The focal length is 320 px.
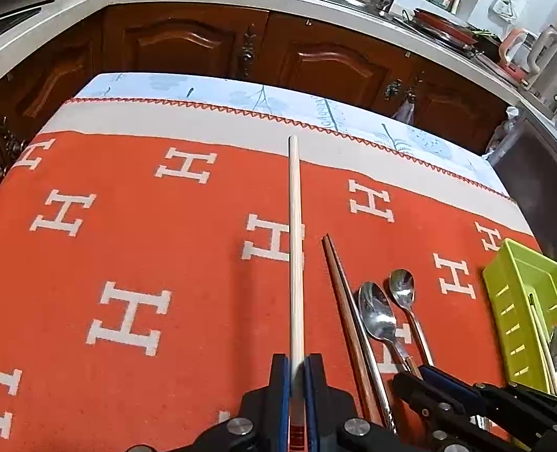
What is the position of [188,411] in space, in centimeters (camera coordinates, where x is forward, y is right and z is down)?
(14.8, -5.1, 9.9)

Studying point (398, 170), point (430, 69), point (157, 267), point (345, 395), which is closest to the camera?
point (345, 395)

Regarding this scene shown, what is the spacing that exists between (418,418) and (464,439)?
6.6 centimetres

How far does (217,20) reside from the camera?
566 mm

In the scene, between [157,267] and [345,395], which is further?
[157,267]

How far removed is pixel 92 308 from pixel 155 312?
0.043m

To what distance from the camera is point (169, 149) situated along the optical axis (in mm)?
282

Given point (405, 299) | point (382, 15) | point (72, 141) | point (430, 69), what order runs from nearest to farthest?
point (405, 299) < point (72, 141) < point (430, 69) < point (382, 15)

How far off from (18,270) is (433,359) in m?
0.309

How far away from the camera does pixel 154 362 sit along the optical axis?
0.530 feet

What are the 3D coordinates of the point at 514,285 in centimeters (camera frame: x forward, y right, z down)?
(22.6, 21.0, 4.3)

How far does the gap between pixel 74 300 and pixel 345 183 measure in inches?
9.90

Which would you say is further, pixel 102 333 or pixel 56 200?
pixel 56 200

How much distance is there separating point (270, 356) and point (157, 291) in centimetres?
8.3

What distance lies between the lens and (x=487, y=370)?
0.677 ft

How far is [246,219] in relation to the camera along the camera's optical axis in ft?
0.810

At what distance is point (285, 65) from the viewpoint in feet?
2.197

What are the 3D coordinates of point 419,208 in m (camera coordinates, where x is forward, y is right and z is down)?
(0.316, 0.148, -0.022)

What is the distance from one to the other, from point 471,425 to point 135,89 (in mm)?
463

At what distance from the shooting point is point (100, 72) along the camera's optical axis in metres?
0.584

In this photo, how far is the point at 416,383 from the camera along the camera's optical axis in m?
0.164

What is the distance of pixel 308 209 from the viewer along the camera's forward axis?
10.62 inches

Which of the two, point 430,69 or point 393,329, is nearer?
point 393,329
